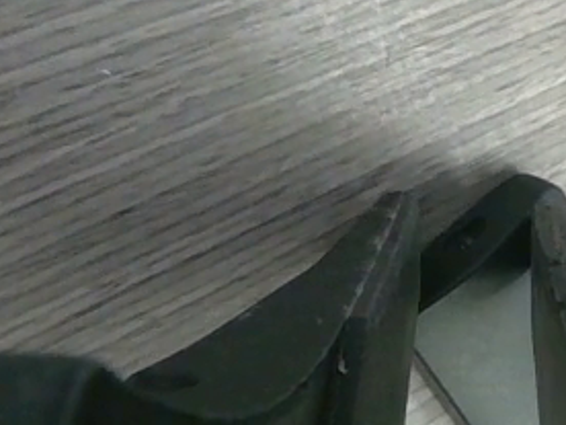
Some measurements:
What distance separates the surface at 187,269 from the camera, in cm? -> 14.2
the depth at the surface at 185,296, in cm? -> 14.3
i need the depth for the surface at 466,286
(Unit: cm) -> 14.9
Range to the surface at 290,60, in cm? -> 13.8
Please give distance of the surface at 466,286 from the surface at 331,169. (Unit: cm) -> 3.0
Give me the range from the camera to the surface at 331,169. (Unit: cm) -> 14.6
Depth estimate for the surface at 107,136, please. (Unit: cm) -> 13.2
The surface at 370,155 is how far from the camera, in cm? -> 14.7
